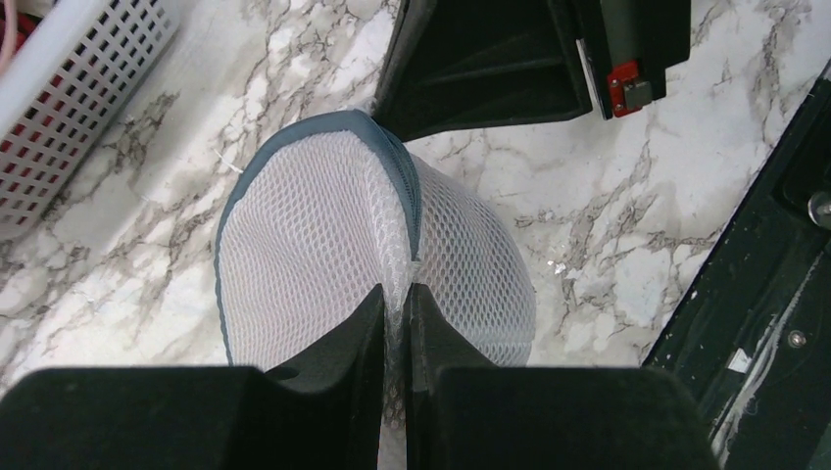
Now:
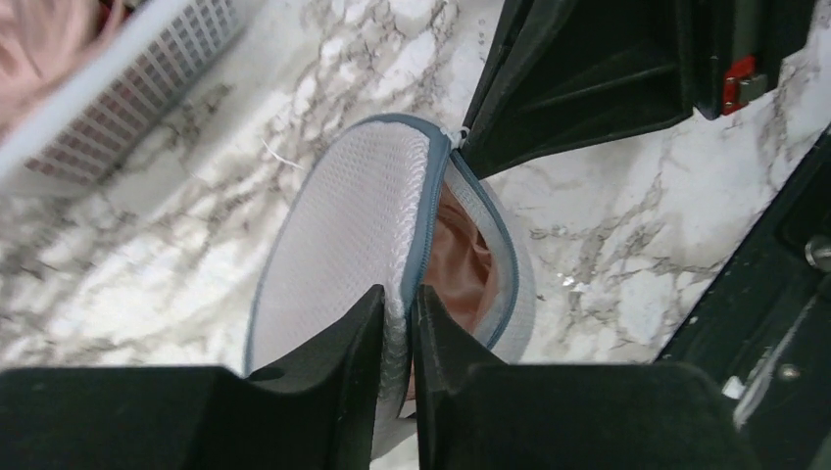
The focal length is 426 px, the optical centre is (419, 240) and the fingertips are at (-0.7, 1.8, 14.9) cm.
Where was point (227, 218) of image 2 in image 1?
[188, 241]
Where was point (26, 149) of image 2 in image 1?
out of view
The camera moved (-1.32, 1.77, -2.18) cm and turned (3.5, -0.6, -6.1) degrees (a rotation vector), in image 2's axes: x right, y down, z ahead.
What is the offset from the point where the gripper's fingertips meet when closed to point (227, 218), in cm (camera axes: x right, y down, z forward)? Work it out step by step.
In image 1: (188, 241)
Lens distortion: small
With the camera's turn undone = (188, 241) rotated by (-3.5, 0.6, 6.1) degrees = (193, 243)
Disparity in x = 193 − 227 = -34 px
Pixels from centre = 193 − 419 = -226 px
Depth = (focal length × move right − pixels from centre × move ahead) / disparity = (426 × (-1.32) − (-226) × (-2.18)) / (-34) = (-562.32 − 492.68) / (-34) = -1055 / (-34) = 31.0 cm
Right of the camera = (x − centre x) × depth / focal length = (227 − 419) × 31.0 / 426 = -14.0 cm
Down from the camera = (y − centre y) × depth / focal length = (218 − 240) × 31.0 / 426 = -1.6 cm
Offset = (right, down, depth) − fingertips = (-14.0, -1.6, 31.0) − (-0.7, 1.8, 14.9) = (-13.3, -3.4, 16.1) cm
Would closing now pinch that exact spot? no
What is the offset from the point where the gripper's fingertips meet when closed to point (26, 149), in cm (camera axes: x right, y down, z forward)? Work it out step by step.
In image 1: out of view, so can't triangulate
Depth by eye ≈ 20.6 cm
Right of the camera ≈ -19.2 cm
Down from the camera ≈ -4.5 cm
Offset = (right, down, depth) − fingertips = (-19.2, -4.5, 20.6) − (-0.7, 1.8, 14.9) = (-18.5, -6.3, 5.7) cm
Would closing now pinch that exact spot? no
